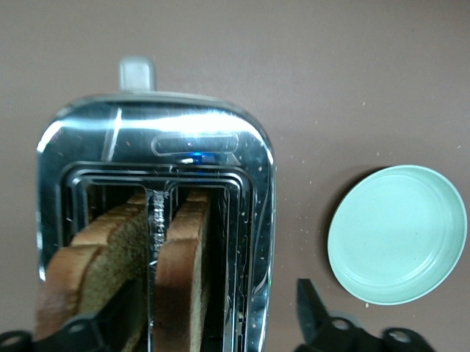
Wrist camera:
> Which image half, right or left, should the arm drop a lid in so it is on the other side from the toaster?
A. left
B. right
B. right
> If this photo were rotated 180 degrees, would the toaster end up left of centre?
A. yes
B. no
B. no
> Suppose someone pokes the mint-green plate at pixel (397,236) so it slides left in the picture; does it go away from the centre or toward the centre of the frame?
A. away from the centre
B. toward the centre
B. toward the centre
